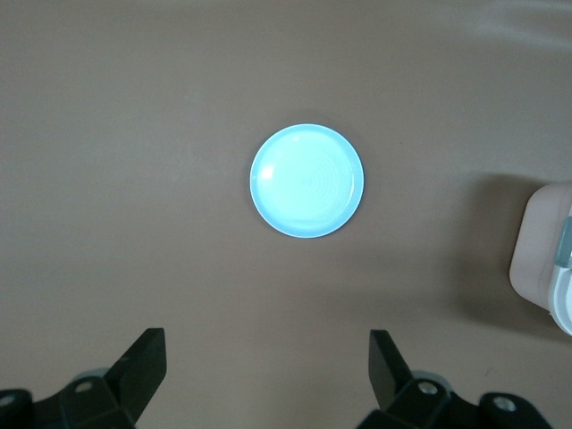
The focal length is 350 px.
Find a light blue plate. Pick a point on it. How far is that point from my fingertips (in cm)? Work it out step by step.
Where the fingertips would meet: at (267, 349), depth ≈ 16.4 cm
Light blue plate: at (306, 181), depth ≈ 57.8 cm
Ahead = object depth − fingertip depth = 57.8 − 16.4 = 41.4 cm
Right of the fingertips ≈ 3.9 cm
Down from the fingertips ≈ -12.3 cm
Distance = √(ahead² + right² + down²) = √(41.4² + 3.9² + (-12.3)²) = 43.4 cm
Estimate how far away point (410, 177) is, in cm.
57.9
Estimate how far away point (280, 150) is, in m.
0.57
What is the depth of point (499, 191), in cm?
57.7
